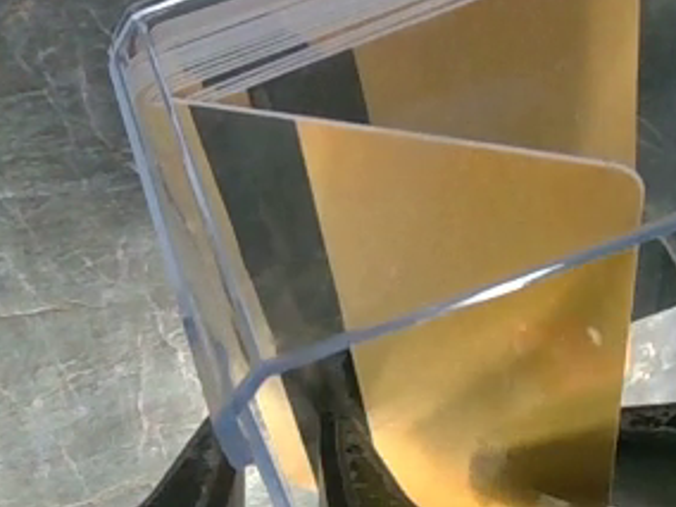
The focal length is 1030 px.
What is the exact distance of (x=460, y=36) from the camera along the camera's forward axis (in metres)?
0.12

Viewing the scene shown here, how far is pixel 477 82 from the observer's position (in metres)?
0.12

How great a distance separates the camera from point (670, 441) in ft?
0.43

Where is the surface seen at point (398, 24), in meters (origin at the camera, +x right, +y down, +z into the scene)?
(0.007, -0.026, 0.118)

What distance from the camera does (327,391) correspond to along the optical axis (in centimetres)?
14.5

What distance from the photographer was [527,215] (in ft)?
0.43

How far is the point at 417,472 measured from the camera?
5.99 inches

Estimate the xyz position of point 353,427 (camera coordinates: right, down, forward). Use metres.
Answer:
(0.002, 0.024, 0.139)

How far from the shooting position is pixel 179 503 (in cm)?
10.5

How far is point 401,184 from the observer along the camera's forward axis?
0.12m

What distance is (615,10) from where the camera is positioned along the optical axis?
0.405 ft
